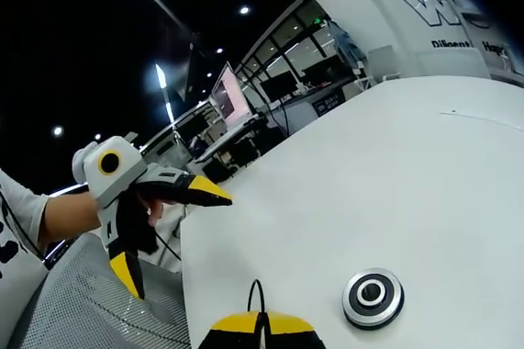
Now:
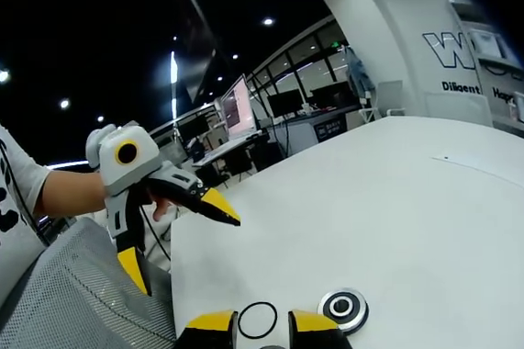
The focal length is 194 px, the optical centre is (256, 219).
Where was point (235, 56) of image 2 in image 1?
[219, 50]
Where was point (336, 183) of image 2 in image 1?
[343, 151]
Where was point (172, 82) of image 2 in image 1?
[162, 87]
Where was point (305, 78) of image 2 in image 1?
[294, 59]
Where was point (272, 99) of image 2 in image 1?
[265, 85]
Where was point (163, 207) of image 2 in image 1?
[158, 208]
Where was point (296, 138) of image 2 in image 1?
[296, 118]
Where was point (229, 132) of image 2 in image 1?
[227, 123]
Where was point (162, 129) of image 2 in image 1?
[162, 134]
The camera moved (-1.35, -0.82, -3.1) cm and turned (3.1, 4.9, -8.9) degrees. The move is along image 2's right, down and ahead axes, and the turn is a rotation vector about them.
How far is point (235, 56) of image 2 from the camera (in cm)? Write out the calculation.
Same point in image 1: (219, 50)
Lens distortion: too large to triangulate
Estimated depth ≈ 301.5 cm
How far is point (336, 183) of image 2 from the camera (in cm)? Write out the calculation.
Same point in image 1: (343, 151)
Lens distortion: too large to triangulate
Estimated depth ≈ 36.5 cm
